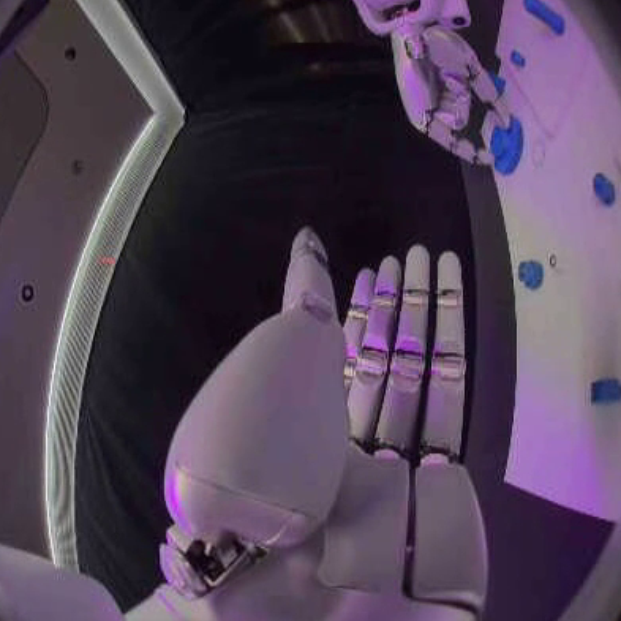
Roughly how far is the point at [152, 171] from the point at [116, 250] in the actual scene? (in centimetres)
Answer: 48.9cm.
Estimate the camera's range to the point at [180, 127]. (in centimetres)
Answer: 116.6cm.
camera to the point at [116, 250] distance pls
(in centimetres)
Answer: 90.0cm.
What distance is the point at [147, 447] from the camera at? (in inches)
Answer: 22.0in.
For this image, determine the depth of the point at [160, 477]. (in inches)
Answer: 20.7in.
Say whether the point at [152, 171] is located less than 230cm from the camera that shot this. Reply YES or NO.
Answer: YES.
